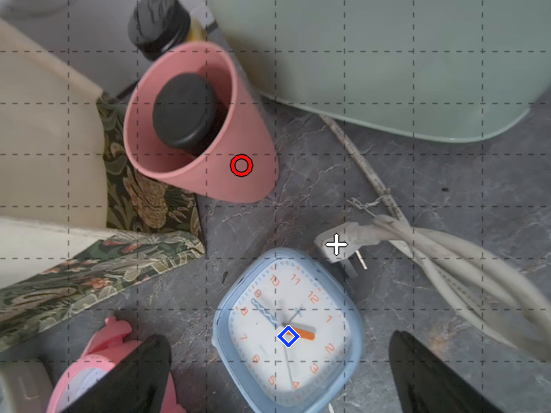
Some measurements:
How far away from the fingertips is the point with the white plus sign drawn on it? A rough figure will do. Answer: 3 in
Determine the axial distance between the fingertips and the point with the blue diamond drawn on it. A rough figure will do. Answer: 2 in
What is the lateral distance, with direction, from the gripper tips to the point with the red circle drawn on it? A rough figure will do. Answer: left by 1 in
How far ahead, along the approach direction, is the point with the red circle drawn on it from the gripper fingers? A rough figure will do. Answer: 3 in
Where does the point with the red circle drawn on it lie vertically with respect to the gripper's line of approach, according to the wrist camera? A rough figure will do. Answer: up by 2 in
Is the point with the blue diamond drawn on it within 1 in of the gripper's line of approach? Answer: no
